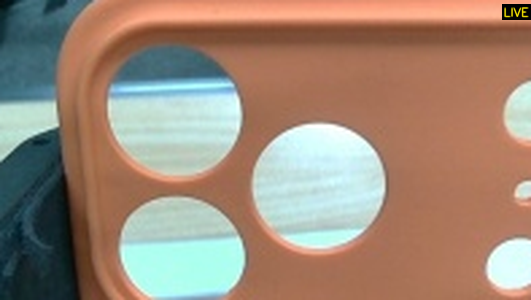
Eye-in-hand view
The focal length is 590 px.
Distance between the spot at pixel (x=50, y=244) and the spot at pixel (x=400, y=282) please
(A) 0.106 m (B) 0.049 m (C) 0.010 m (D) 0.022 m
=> B
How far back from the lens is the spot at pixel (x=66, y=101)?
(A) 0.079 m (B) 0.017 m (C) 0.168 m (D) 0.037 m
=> A
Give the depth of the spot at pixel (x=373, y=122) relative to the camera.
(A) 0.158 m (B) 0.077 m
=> B
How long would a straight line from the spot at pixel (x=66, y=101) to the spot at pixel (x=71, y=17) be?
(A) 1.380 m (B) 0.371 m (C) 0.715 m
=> A
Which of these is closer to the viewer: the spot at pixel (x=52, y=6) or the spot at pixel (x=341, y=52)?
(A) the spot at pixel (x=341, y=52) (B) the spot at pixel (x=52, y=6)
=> A
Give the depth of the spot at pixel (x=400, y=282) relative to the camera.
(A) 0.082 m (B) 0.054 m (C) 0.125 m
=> A
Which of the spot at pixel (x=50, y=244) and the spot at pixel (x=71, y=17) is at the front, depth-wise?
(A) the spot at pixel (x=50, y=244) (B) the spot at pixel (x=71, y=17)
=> A
